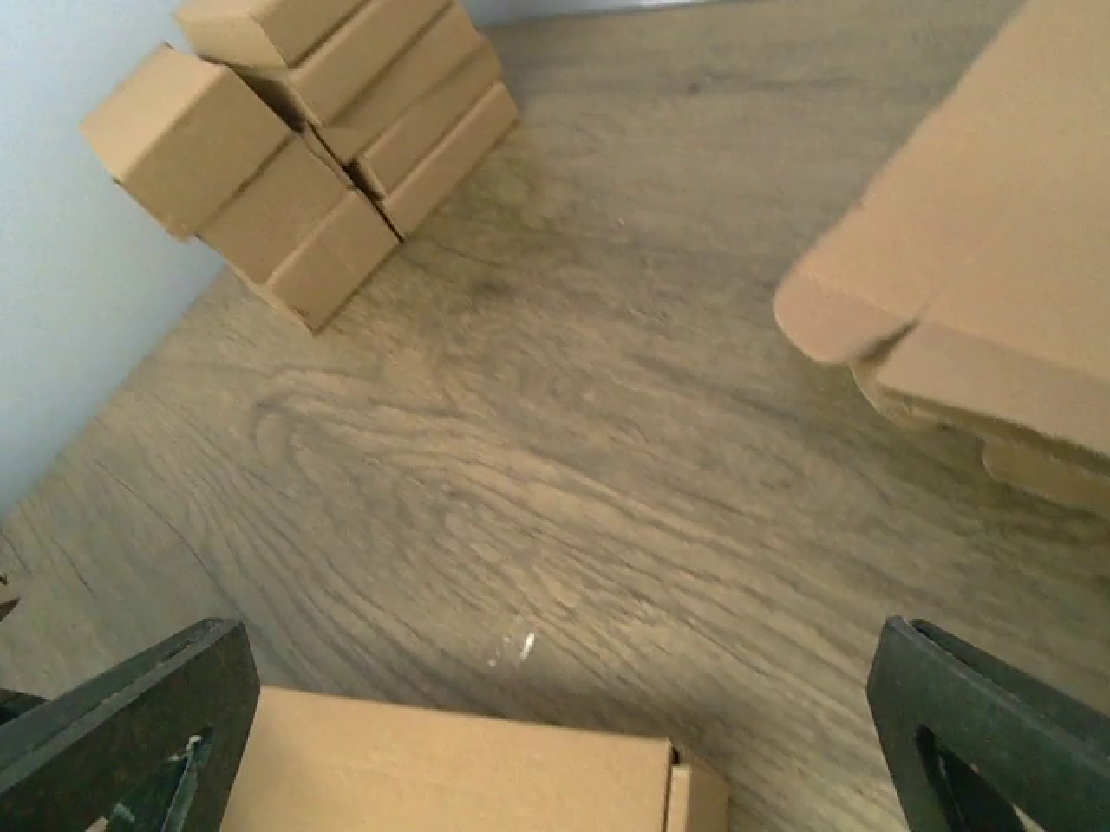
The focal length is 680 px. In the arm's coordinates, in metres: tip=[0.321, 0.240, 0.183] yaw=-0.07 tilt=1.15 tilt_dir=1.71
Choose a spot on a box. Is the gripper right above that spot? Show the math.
Box: pixel (182, 130)
Where the gripper would land: (783, 819)
Gap right in the image ≈ -0.243 m
Gap up in the image ≈ 0.336 m
Image right, in the arm's axes = (cos(yaw), sin(yaw)) = (cos(-0.07), sin(-0.07)) = (0.998, -0.070)
Image up, in the arm's axes = (-sin(yaw), cos(yaw)) = (0.070, 0.998)
Move = gap right · image right + gap up · image up = -0.243 · (0.998, -0.070) + 0.336 · (0.070, 0.998) = (-0.219, 0.352) m
Goal = tip + move = (0.321, 0.240) + (-0.219, 0.352) = (0.102, 0.592) m
Length of the move = √((-0.219)² + 0.352²) = 0.415 m
Lined up (within 0.02 m)? 0.415 ≥ 0.02, so no
